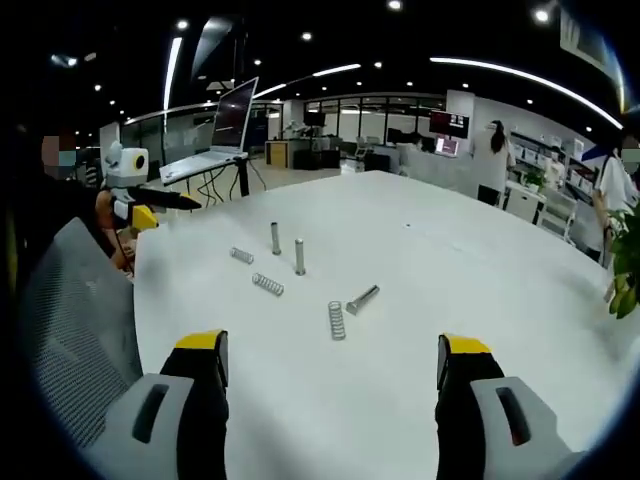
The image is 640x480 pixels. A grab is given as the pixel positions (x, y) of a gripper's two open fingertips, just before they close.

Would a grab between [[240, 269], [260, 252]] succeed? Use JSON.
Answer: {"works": false, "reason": "blocked"}

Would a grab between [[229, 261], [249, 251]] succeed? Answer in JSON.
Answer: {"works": true}

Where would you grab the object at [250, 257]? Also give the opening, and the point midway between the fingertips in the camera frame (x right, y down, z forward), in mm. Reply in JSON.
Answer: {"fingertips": [[230, 264], [252, 249]], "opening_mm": 57, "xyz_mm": [-154, 22, 356]}

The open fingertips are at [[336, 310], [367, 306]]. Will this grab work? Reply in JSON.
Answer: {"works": false, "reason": "slips"}

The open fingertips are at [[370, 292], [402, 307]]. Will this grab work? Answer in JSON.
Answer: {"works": false, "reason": "slips"}

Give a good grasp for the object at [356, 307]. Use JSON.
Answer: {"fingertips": [[339, 301], [365, 315]]}

